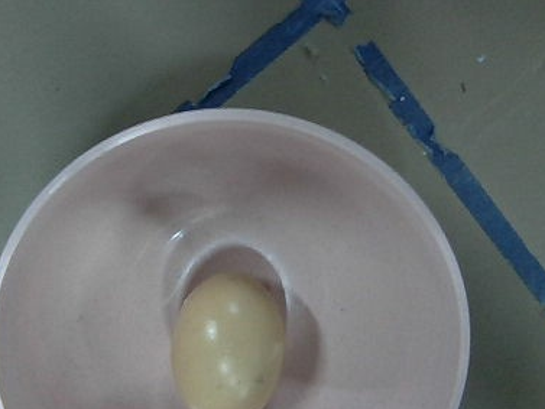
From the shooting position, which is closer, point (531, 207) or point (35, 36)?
point (35, 36)

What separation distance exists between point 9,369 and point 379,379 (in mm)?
129

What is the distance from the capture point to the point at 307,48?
25.7cm

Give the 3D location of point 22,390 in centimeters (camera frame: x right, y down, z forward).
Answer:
(-8.0, 6.0, 21.0)

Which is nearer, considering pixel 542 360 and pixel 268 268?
pixel 268 268

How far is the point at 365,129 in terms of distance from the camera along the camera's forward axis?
264 millimetres

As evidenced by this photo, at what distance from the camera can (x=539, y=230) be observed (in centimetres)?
27.7

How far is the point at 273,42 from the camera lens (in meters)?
0.255

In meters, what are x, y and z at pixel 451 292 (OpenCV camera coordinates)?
(0.055, 0.027, 0.209)

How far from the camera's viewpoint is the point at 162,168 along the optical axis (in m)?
0.230

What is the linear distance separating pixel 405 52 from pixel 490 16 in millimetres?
35

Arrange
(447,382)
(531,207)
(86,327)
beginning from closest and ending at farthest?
1. (447,382)
2. (86,327)
3. (531,207)

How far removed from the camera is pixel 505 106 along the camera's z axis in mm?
267

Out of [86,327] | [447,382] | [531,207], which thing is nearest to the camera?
[447,382]

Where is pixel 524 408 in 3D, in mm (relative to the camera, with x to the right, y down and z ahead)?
(109, 88, 291)

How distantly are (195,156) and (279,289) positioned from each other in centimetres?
6.9

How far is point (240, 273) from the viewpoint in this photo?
0.262 metres

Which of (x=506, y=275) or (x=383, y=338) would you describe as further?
(x=506, y=275)

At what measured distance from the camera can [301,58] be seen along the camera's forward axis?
0.843ft

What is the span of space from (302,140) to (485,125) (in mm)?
100

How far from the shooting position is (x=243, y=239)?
10.29 inches

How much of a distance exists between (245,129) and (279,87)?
63mm

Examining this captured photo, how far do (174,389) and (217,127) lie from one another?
0.385 ft
